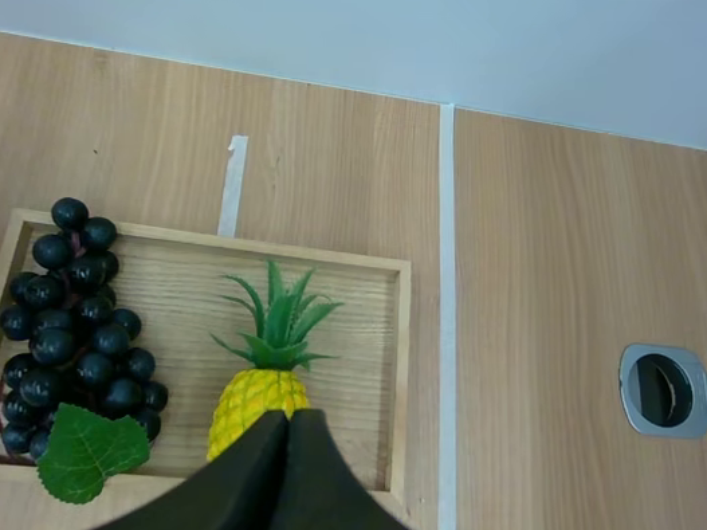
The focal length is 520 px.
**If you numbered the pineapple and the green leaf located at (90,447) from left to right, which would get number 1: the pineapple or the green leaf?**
The green leaf

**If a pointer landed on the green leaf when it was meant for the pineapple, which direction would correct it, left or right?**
Right

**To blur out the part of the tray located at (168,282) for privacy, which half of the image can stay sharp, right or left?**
Right

